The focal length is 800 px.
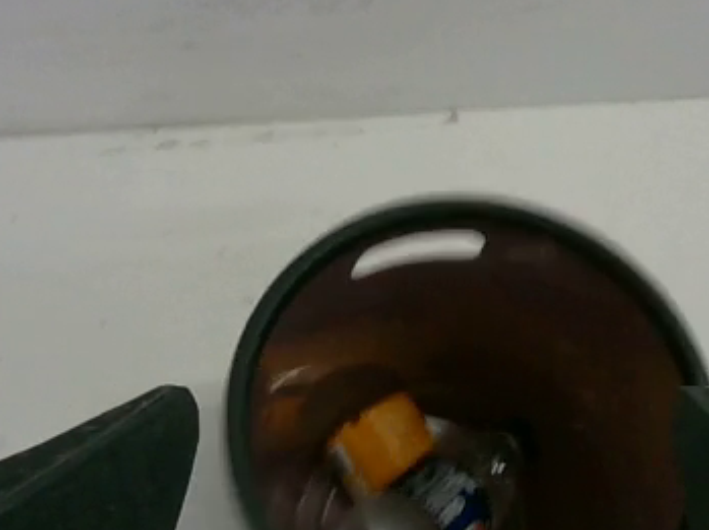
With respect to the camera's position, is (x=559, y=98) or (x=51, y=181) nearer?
(x=51, y=181)

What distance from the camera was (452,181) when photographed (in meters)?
0.647

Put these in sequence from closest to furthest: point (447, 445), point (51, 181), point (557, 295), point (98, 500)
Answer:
point (98, 500), point (557, 295), point (447, 445), point (51, 181)

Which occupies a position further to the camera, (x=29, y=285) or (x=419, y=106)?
(x=419, y=106)

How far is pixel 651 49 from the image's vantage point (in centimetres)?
63.9

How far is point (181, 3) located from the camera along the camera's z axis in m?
0.555

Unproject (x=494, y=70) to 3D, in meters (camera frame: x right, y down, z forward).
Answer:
(0.114, -0.157, 0.642)

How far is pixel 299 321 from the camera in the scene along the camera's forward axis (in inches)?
13.35

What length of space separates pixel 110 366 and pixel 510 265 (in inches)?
12.07

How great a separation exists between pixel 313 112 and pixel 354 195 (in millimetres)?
81

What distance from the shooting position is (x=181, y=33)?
1.894 feet

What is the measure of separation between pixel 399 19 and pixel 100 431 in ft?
1.677

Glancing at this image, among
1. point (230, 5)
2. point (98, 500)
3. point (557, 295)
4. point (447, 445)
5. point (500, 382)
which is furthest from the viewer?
point (230, 5)

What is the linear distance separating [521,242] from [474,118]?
343 millimetres

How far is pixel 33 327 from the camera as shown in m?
0.565

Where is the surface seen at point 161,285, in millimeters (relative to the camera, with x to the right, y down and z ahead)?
(-135, 15, 587)

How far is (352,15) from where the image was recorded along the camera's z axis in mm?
578

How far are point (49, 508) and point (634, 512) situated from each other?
282 mm

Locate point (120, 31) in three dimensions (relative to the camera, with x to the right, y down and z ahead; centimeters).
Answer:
(-15.5, -15.7, 57.1)

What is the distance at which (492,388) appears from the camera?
0.460 metres

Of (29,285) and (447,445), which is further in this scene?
(29,285)

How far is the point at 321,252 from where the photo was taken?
1.078 ft

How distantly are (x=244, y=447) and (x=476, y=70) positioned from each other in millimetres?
441
